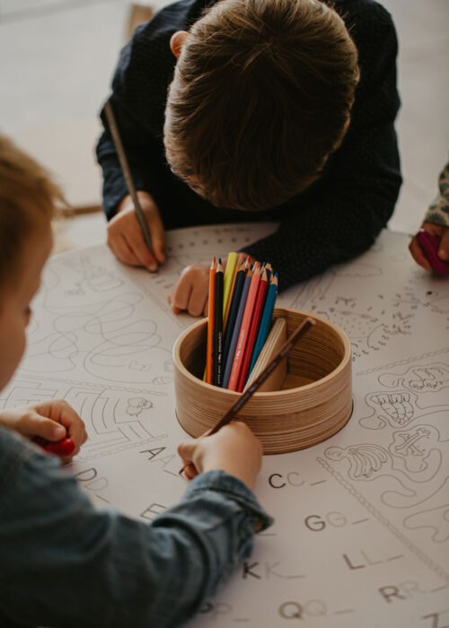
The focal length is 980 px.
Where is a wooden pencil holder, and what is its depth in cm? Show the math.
Pixel: (281, 408)
Opposite edges: (175, 390), (351, 387)
Size in pixels = √((351 - 175)² + (390 - 387)²) = 176 px
Actual size ≈ 16.8 cm
Depth = focal length × actual size / size in pixels = 980 × 16.8 / 176 = 93.5 cm
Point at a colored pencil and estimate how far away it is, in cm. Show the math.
Pixel: (260, 377)
Opposite edges: (180, 474), (311, 319)
Size in pixels = √((311 - 180)² + (474 - 319)²) = 203 px
Actual size ≈ 18.4 cm
Depth = focal length × actual size / size in pixels = 980 × 18.4 / 203 = 88.8 cm
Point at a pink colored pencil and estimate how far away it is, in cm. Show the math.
Pixel: (244, 329)
Opposite edges: (231, 389), (258, 262)
Size in pixels = √((258 - 231)² + (389 - 262)²) = 130 px
Actual size ≈ 13.0 cm
Depth = focal length × actual size / size in pixels = 980 × 13.0 / 130 = 98.0 cm
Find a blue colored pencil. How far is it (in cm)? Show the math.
Pixel: (236, 330)
Opposite edges: (224, 388), (251, 268)
Size in pixels = √((251 - 224)² + (388 - 268)²) = 123 px
Actual size ≈ 12.2 cm
Depth = focal length × actual size / size in pixels = 980 × 12.2 / 123 = 97.2 cm
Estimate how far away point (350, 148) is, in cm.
131.6
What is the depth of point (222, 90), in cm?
99.4
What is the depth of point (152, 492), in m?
0.897
